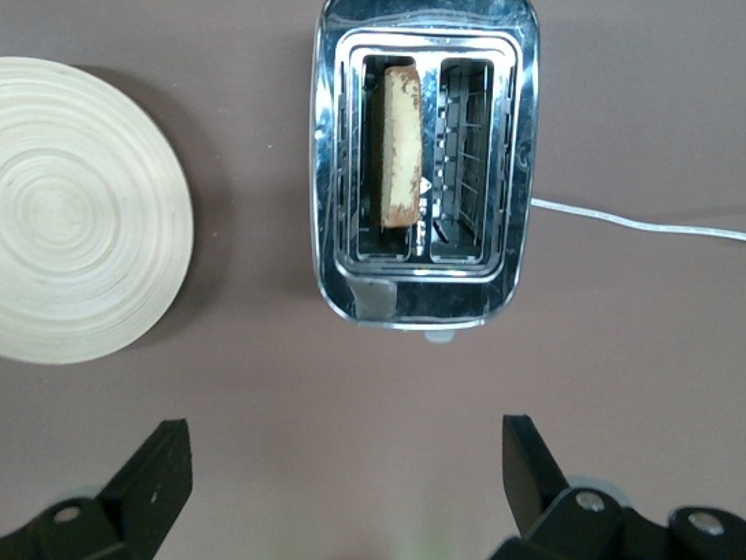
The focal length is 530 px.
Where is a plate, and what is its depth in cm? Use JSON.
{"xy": [67, 217], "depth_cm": 53.4}
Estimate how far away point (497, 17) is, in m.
0.34
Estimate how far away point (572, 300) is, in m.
0.57
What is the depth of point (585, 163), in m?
0.54
